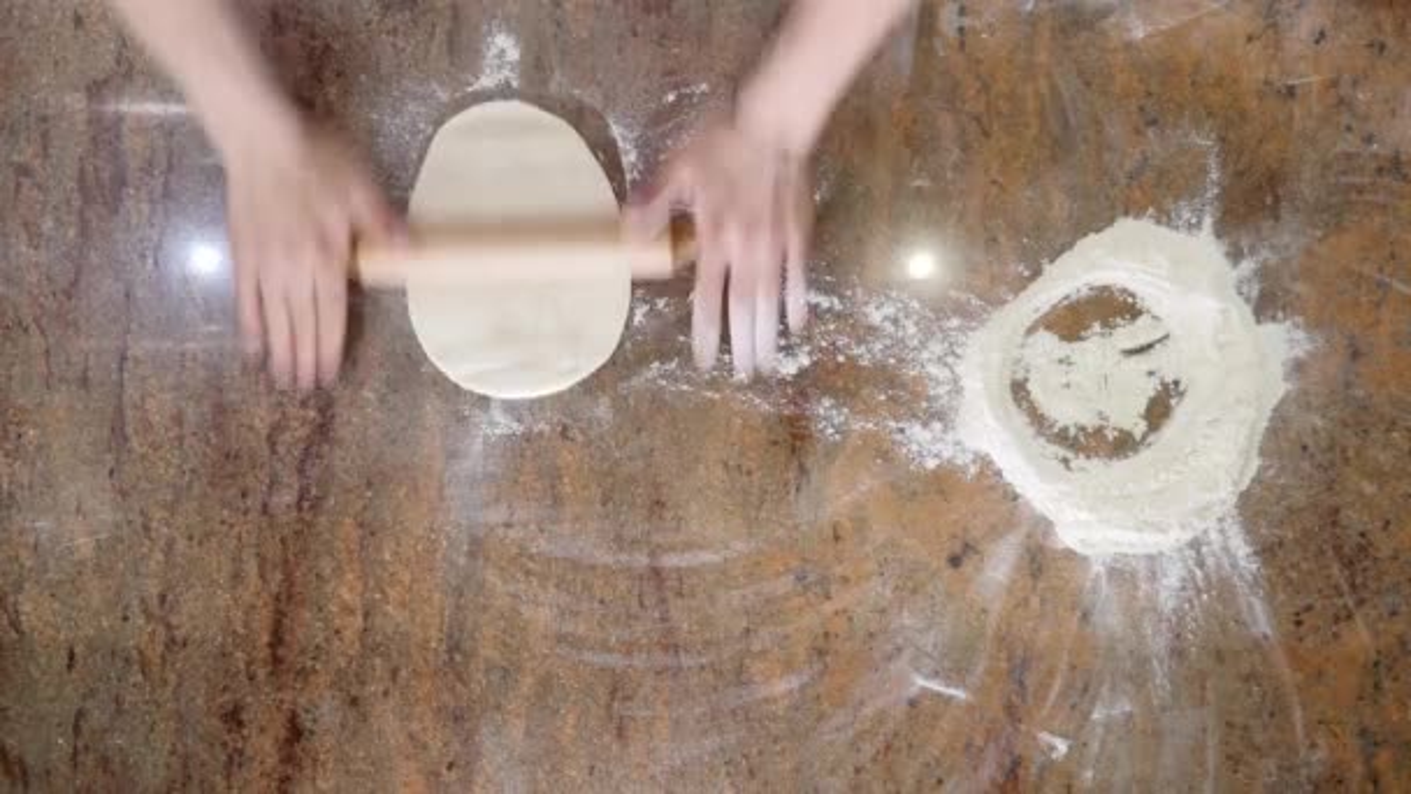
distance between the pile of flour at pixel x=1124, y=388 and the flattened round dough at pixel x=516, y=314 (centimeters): 45
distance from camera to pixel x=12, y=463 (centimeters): 136
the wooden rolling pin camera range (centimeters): 132
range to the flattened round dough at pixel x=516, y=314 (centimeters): 134
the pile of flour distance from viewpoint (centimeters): 138
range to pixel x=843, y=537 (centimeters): 136
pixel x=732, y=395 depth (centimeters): 137
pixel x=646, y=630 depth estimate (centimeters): 135
